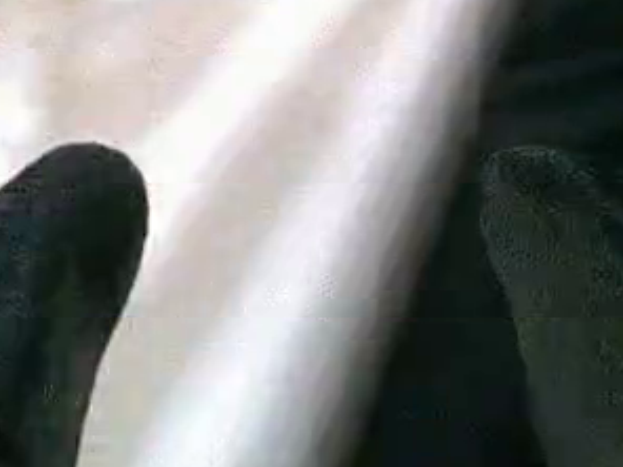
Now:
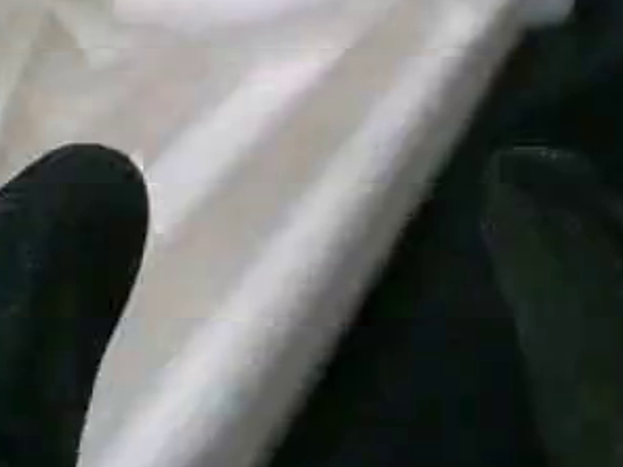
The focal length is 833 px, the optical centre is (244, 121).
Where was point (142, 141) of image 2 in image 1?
[160, 80]
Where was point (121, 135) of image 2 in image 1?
[146, 71]
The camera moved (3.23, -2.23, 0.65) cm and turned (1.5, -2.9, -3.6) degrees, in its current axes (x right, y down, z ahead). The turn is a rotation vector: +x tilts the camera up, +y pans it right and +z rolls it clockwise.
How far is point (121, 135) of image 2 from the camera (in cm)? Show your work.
Same point in image 1: (146, 71)
Lens distortion: small
Corrected for the turn = (146, 71) rotated by (-1.5, 2.9, 3.6) degrees = (191, 88)
Parallax in x = 191 − 121 = 70 px
Pixels from centre = 191 − 244 = -53 px
Depth = (focal length × move right − pixels from centre × move ahead) / parallax = (833 × 3.23 − (-53) × 0.65) / 70 = (2690.59 − (-34.45)) / 70 = 2725.04 / 70 = 38.9 cm
